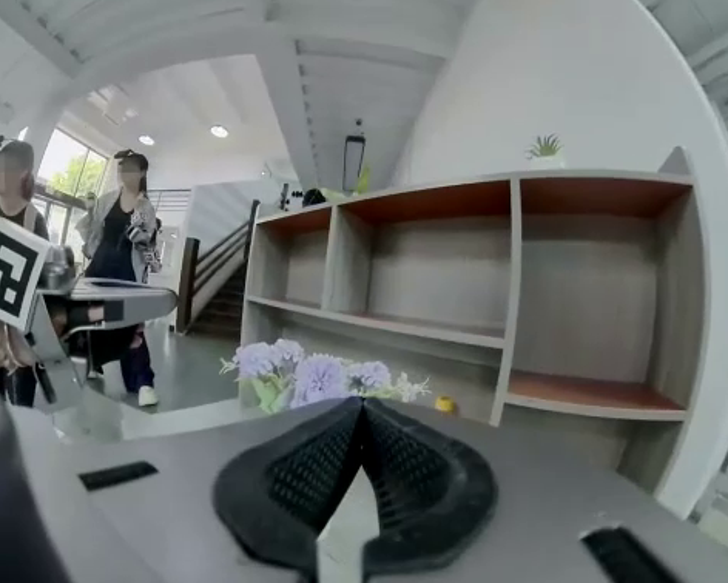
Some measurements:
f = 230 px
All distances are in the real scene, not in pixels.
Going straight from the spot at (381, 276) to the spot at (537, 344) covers 33cm.
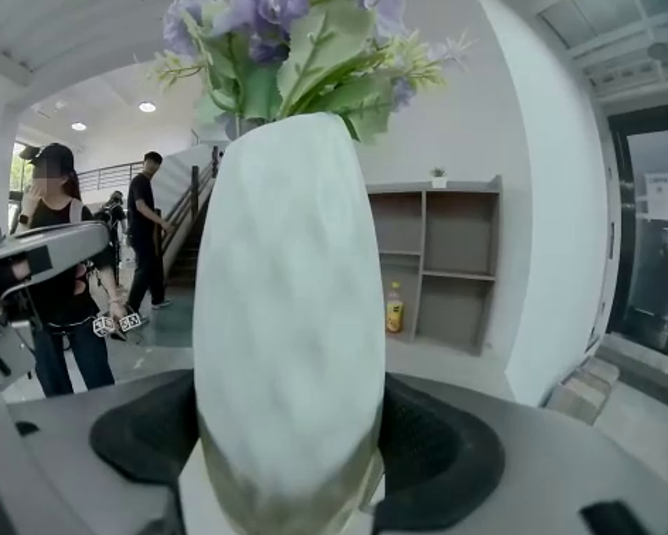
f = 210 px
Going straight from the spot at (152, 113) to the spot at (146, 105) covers 30cm.
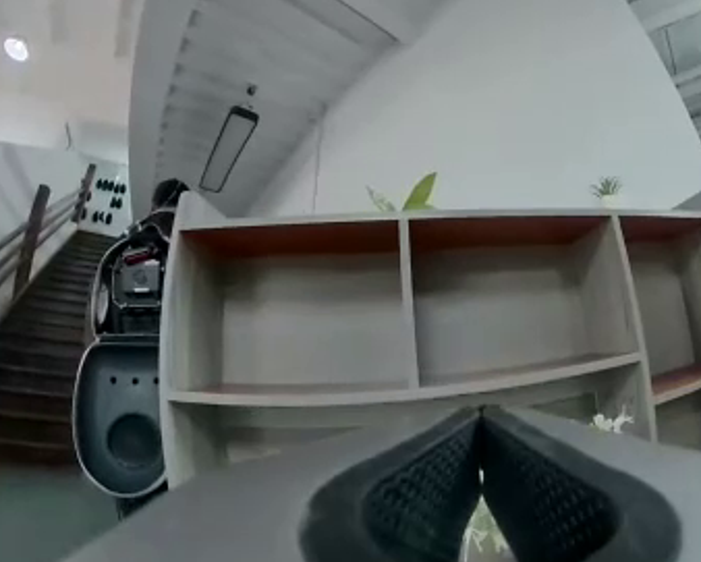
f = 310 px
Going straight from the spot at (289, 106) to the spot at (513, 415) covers 258cm.
